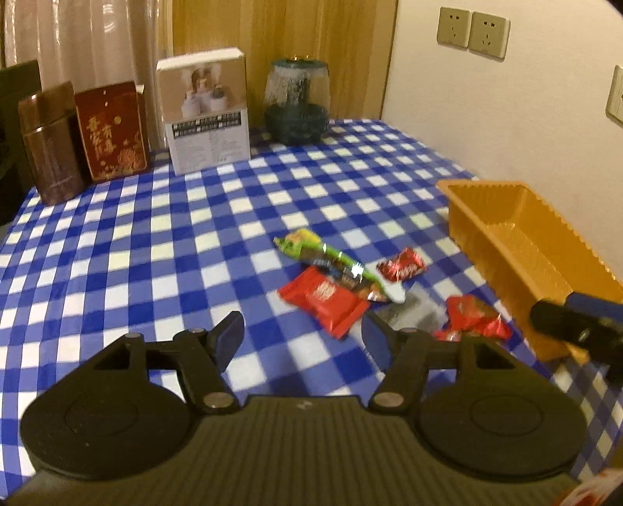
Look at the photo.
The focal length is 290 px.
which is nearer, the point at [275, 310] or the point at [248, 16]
The point at [275, 310].
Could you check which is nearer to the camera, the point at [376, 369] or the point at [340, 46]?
The point at [376, 369] sits closer.
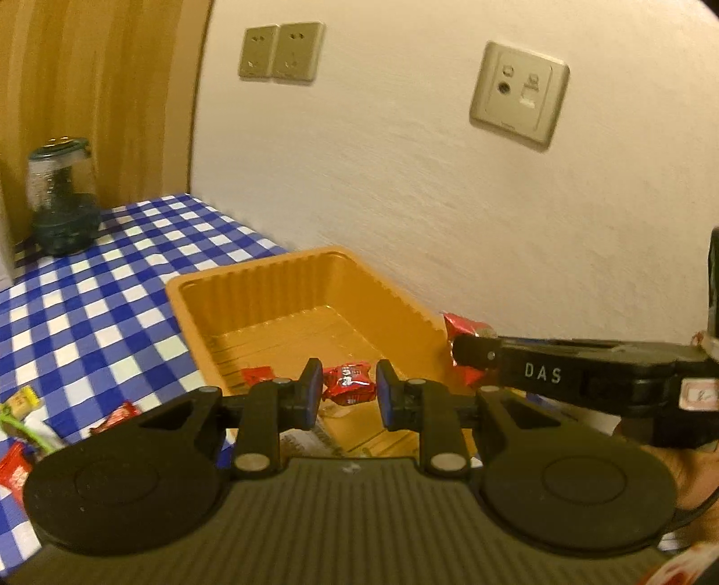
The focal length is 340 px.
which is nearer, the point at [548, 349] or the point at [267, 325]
The point at [548, 349].
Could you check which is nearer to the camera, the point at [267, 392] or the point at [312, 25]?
The point at [267, 392] sits closer.
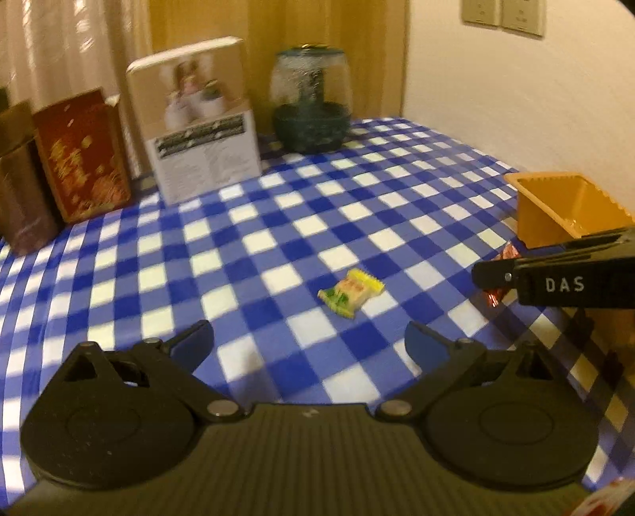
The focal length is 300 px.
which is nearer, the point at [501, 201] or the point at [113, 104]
The point at [113, 104].
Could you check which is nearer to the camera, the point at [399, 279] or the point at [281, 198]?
The point at [399, 279] sits closer.
